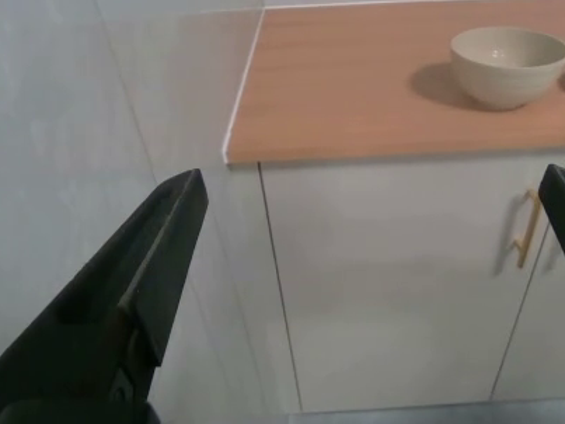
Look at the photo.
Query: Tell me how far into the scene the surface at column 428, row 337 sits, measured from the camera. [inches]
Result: Roughly 31.3 inches
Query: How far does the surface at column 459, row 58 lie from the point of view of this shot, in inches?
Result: Roughly 20.7 inches
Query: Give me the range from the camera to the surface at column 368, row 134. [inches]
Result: Roughly 20.6 inches
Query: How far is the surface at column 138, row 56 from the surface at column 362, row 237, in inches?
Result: Roughly 15.5 inches
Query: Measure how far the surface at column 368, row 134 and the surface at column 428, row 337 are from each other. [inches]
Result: Roughly 17.5 inches
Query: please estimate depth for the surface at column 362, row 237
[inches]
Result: Roughly 24.6 inches
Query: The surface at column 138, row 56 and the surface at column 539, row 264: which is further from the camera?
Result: The surface at column 539, row 264
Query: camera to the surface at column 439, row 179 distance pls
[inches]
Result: Roughly 21.8 inches
